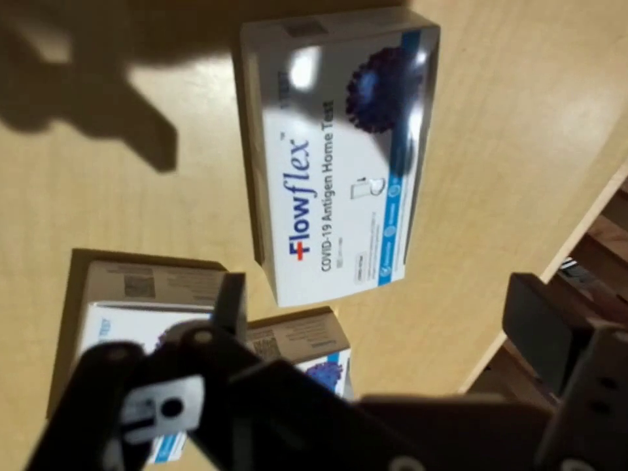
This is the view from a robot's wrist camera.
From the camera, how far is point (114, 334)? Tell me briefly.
About 20.1 cm.
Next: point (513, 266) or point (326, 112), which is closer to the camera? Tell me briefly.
Point (326, 112), I think.
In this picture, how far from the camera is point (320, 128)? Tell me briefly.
About 16.7 cm.
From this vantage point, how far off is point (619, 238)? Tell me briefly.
Its depth is about 39.8 cm.
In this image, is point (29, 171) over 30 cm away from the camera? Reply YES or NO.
NO
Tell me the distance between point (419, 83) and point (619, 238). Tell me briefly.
I get 31.0 cm.
